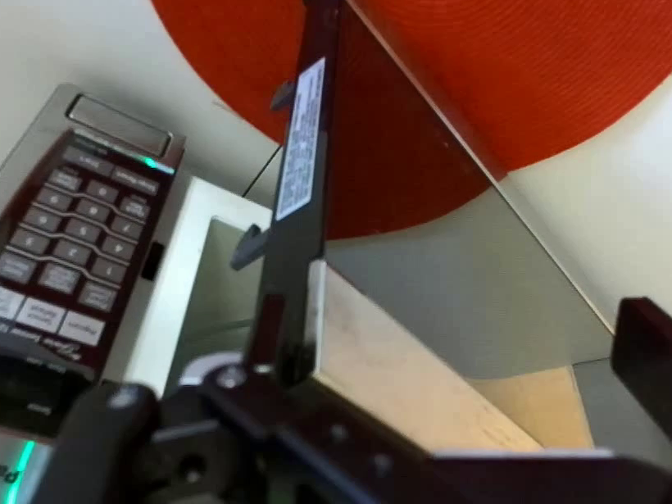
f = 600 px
depth of the spot at pixel x=67, y=469
Use centimeters. Just the number. Answer: 9.1
Say the depth of the spot at pixel x=277, y=33. Use centimeters. Just the number. Answer: 40.1
Which one's nearer, the spot at pixel x=575, y=461 or the spot at pixel x=611, y=121? Answer: spot at pixel x=575, y=461
Looking from the camera, how much further away is the spot at pixel x=155, y=98 than the spot at pixel x=232, y=390, in centimeters? Just the number. Answer: 33.1
So how far is the spot at pixel x=277, y=33 from the spot at pixel x=539, y=75, in centimeters? Just the number. Answer: 18.3
What's the depth to the spot at pixel x=539, y=75, in centimeters? Just the number. Answer: 41.7
Can you measure the spot at pixel x=155, y=98 to the spot at pixel x=611, y=121, in centimeters? Just the number. Answer: 33.5
